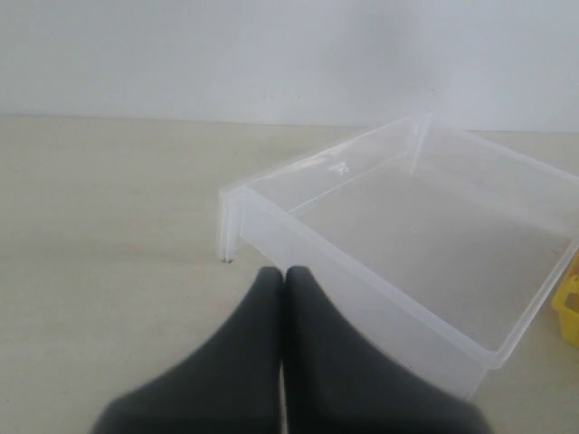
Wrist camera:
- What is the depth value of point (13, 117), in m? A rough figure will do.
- 0.57 meters
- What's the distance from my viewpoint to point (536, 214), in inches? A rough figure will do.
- 19 inches
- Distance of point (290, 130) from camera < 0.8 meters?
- yes
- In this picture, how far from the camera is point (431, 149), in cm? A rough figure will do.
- 57 centimeters
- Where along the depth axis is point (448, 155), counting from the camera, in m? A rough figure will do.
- 0.55 meters
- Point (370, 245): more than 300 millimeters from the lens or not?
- yes
